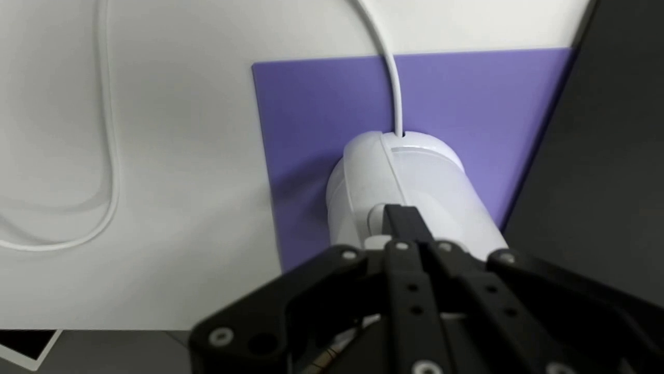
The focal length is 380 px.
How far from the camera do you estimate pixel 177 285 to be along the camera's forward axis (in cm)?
44.7

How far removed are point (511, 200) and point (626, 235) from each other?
13.7 centimetres

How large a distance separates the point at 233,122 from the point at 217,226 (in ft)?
0.402

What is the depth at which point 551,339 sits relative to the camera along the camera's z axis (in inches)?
3.06

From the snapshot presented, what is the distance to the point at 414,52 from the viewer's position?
12.01 inches

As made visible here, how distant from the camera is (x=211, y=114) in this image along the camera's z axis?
333mm

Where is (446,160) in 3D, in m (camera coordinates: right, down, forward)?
(0.096, -0.025, 0.324)

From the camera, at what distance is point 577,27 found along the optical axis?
29.6 centimetres

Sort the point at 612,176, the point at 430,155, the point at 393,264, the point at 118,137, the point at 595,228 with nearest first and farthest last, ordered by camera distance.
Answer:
the point at 393,264, the point at 430,155, the point at 118,137, the point at 612,176, the point at 595,228

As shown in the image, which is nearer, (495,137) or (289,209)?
(495,137)

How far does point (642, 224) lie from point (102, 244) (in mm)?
573

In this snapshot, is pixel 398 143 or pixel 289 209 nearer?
pixel 398 143

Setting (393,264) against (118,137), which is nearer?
(393,264)

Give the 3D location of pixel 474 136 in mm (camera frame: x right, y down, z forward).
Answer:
(128, -48, 347)

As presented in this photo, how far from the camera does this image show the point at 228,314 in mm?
93

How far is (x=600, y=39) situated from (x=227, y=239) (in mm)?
382

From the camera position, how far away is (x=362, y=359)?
8.3cm

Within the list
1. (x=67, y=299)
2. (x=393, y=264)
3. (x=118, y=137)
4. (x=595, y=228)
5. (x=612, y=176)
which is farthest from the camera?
(x=67, y=299)

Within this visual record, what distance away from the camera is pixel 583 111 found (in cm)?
32.8

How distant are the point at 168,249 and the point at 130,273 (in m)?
0.062

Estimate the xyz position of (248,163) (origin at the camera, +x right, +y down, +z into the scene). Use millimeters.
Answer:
(-81, -24, 360)

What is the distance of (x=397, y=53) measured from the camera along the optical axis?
1.000ft

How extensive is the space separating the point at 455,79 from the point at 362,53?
0.265 ft
